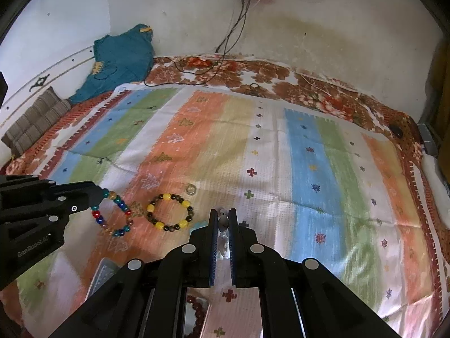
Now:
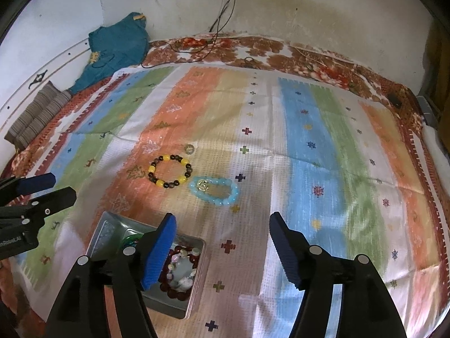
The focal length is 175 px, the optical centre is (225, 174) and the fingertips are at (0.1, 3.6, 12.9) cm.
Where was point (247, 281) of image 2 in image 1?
[247, 329]
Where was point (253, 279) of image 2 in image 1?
[253, 328]
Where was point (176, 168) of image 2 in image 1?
[176, 209]
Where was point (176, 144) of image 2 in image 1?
[177, 182]
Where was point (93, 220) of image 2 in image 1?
[89, 256]
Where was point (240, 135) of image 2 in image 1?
[245, 176]
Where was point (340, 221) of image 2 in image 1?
[339, 266]
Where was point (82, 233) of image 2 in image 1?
[77, 267]
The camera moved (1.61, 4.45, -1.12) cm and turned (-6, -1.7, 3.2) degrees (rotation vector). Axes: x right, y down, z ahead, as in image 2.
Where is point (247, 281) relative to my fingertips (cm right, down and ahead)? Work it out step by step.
Match in image 1: (247, 329)
Lens distortion: too large to triangulate
Depth ≈ 17.8 cm
Right of the camera ≈ 2.6 cm
Down from the camera ≈ 12.7 cm
Offset = (right, down, depth) - fingertips = (2.6, 12.7, 17.8) - (0.1, 3.6, 12.9) = (2.5, 9.1, 4.9) cm
If I closed now, would that point be between the fingertips? no
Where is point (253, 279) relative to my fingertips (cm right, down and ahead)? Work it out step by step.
Match in image 1: (253, 328)
Lens distortion: too large to triangulate
Depth ≈ 17.7 cm
Right of the camera ≈ 3.2 cm
Down from the camera ≈ 12.5 cm
Offset = (right, down, depth) - fingertips = (3.2, 12.5, 17.7) - (0.1, 3.6, 12.9) = (3.1, 8.9, 4.8) cm
If I closed now, would that point be between the fingertips? no
